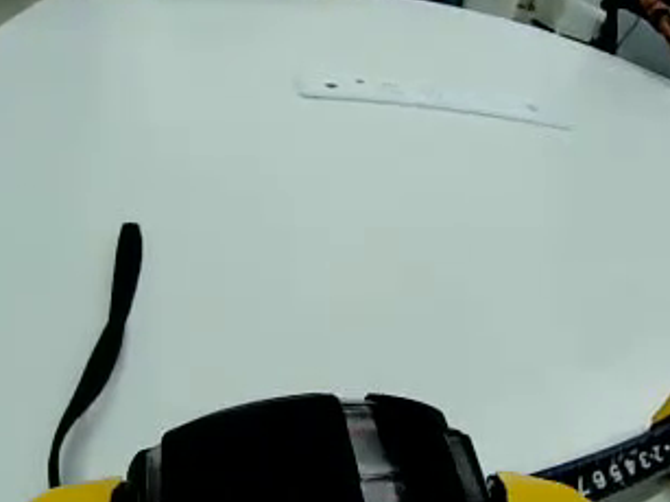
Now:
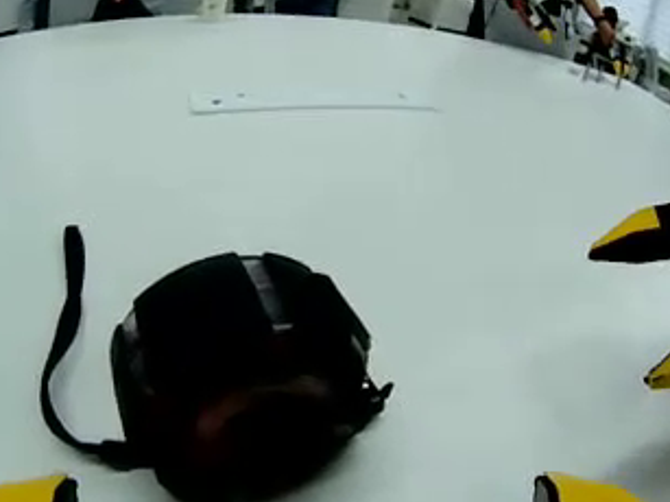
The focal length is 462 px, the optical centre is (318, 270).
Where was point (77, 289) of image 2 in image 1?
[123, 312]
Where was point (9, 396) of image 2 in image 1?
[23, 431]
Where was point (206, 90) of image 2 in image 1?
[319, 71]
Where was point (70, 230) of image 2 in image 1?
[130, 228]
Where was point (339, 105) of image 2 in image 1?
[466, 111]
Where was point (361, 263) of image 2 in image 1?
[475, 325]
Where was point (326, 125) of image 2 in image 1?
[450, 133]
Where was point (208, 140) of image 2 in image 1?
[313, 133]
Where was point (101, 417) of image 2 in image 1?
hidden
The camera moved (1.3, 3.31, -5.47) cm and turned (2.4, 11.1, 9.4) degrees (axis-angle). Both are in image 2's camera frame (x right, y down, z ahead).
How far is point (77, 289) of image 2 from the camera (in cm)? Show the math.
Same point in image 1: (123, 312)
Lens distortion: too large to triangulate
Depth ≈ 23.6 cm
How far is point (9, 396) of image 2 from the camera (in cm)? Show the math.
Same point in image 1: (23, 431)
Lens distortion: too large to triangulate
Depth ≈ 18.0 cm
